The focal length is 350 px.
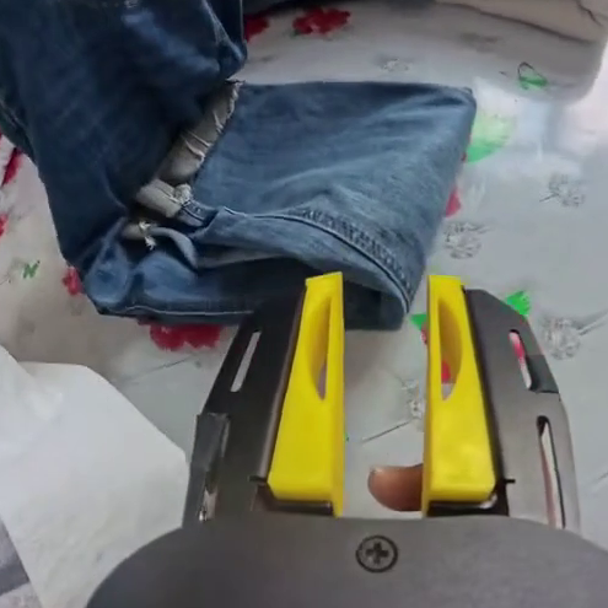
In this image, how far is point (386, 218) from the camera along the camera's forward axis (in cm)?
21.1

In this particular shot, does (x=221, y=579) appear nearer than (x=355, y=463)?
Yes

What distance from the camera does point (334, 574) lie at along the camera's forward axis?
0.142 ft

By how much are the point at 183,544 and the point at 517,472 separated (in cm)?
6.3

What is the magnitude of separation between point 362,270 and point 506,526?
0.530 feet

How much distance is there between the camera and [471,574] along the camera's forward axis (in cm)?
3.9

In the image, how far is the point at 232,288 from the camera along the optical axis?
0.267 meters

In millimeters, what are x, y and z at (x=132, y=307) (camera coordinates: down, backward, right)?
(4, -278, -146)

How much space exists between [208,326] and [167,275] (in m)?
0.054

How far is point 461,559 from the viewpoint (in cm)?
4.1

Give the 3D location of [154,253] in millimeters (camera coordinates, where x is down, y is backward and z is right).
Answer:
(-41, -281, -128)

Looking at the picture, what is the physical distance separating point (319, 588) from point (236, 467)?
0.103 ft

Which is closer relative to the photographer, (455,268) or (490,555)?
(490,555)

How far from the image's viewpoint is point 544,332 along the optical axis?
8.69 inches

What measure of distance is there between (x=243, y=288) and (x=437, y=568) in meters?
0.239

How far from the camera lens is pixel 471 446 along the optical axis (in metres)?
0.062

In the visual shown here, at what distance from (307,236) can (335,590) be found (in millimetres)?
177

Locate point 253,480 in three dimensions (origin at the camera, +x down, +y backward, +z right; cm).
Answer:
(3.5, -6.5, -1.1)

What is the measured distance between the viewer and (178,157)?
0.319 metres

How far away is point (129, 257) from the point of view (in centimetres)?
29.3
